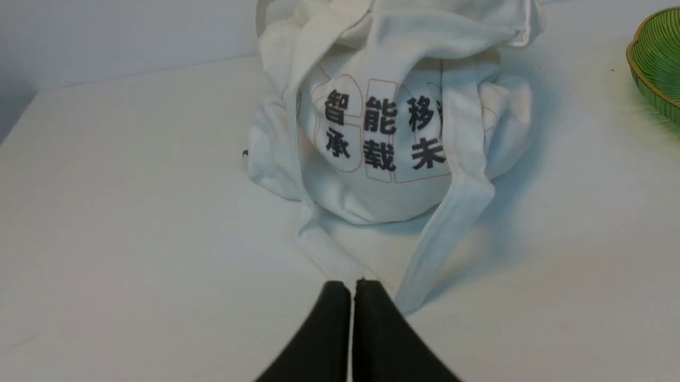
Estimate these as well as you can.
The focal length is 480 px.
### From this vantage point, how far off is pixel (514, 319)? Use inches. Number only.
10.3

### Let me know whether pixel (213, 61) is farther from the camera than 40 inches. Write 1 for yes and 0 for no.
0

### What's the length of the vector from pixel (90, 358) to pixel (584, 183)? Use inches. Number only.
13.1

### I need the actual distance from pixel (412, 74) to pixel (425, 222), not the on-screen one. Use inches. Number only.
4.0

### depth of pixel (584, 183)
Use inches. Number only.
13.1

### What distance is pixel (425, 222) from the camera at? Use inches. Number only.
12.7

### Depth estimate for pixel (105, 182), please. Use inches. Number only.
15.7

